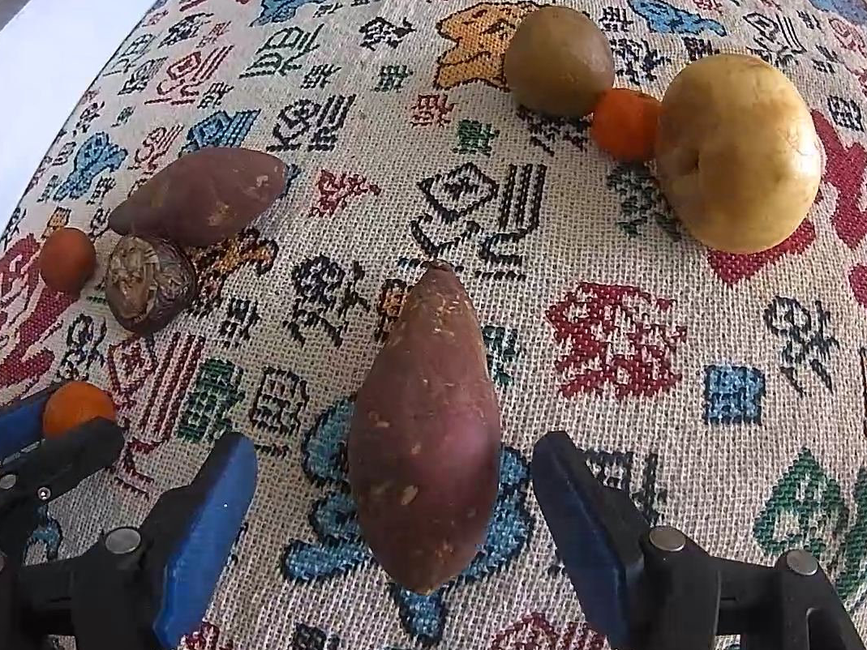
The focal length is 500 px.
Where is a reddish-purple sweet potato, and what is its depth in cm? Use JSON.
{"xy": [425, 425], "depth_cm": 11.3}
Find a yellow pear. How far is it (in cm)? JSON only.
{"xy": [736, 153], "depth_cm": 11.4}
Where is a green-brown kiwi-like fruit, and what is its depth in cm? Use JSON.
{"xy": [559, 61], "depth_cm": 17.0}
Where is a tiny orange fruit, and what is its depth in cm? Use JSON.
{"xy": [624, 125], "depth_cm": 16.5}
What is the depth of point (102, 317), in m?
0.204
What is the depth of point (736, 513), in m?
0.114
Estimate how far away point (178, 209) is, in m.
0.179
